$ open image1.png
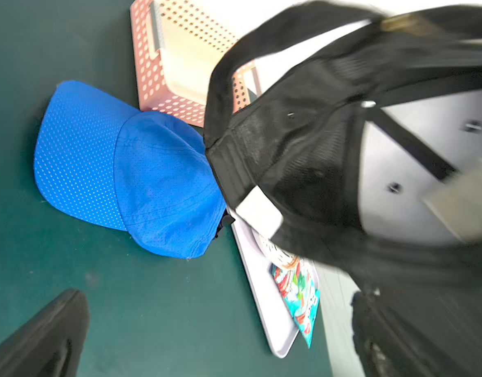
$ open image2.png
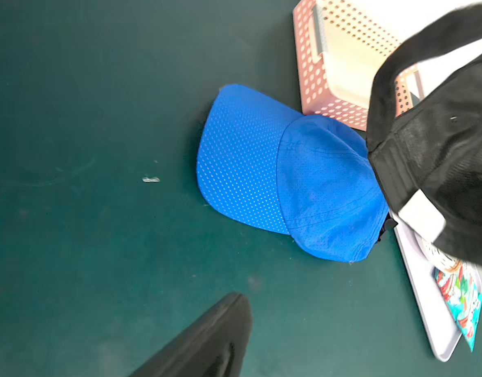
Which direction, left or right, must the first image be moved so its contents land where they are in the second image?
Right.
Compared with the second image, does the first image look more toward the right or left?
Right.
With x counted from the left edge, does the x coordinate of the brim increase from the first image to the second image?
Yes.
